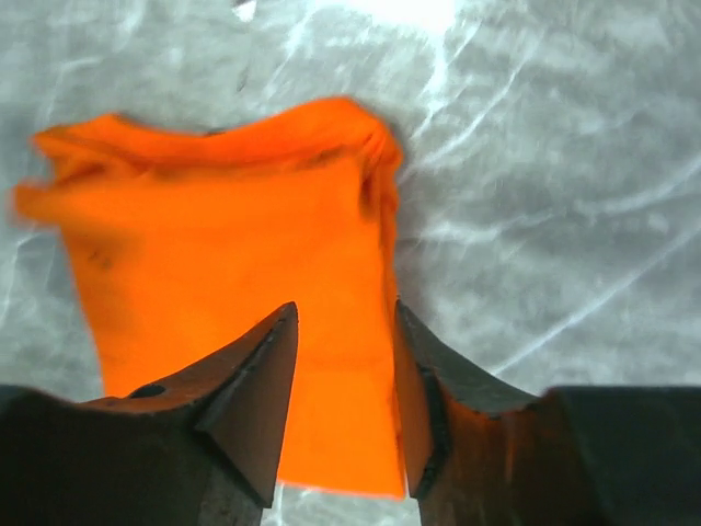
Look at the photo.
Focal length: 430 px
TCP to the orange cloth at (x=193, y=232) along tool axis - 7 cm
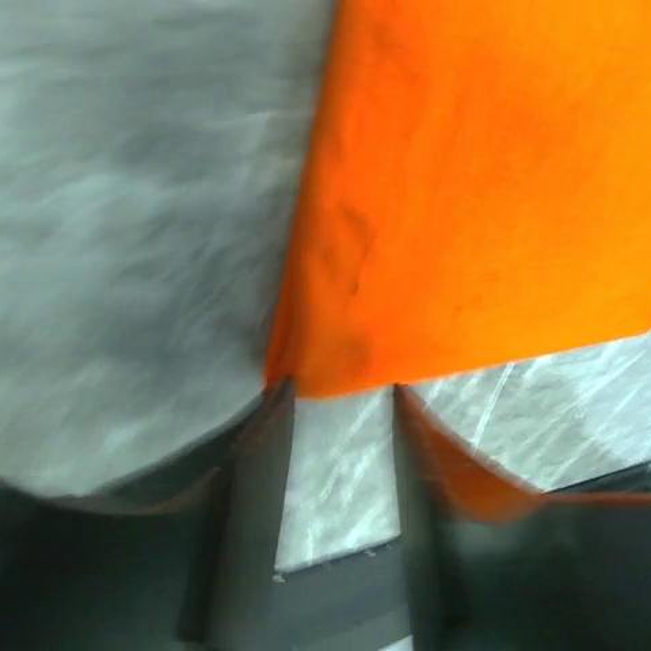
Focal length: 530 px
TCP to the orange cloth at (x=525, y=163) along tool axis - 6 cm
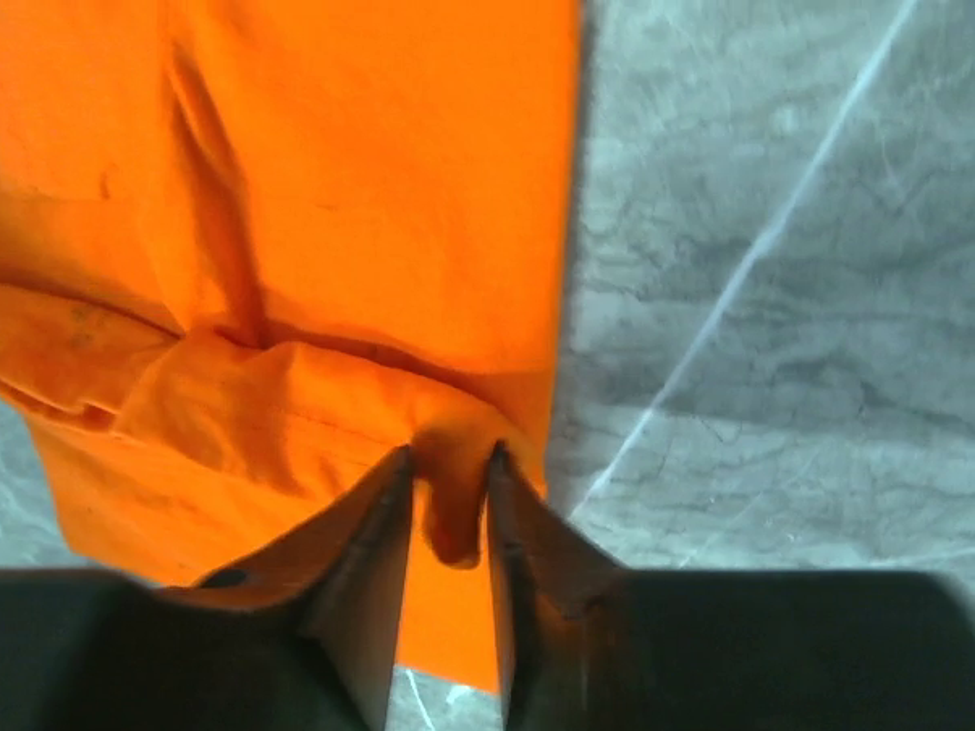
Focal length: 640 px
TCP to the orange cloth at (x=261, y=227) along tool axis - 5 cm
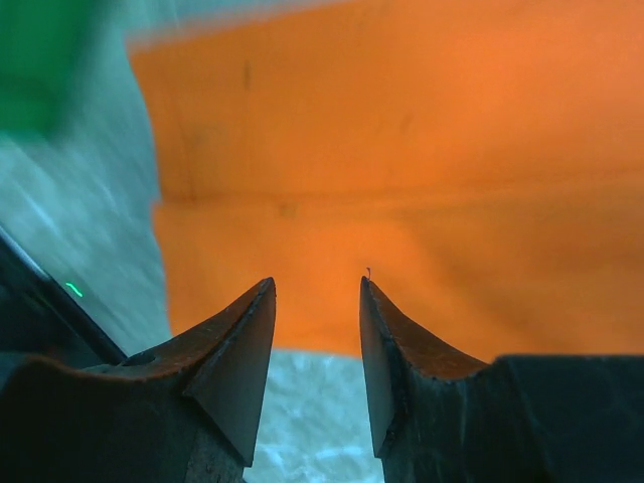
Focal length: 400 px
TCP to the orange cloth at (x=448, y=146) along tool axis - 8 cm
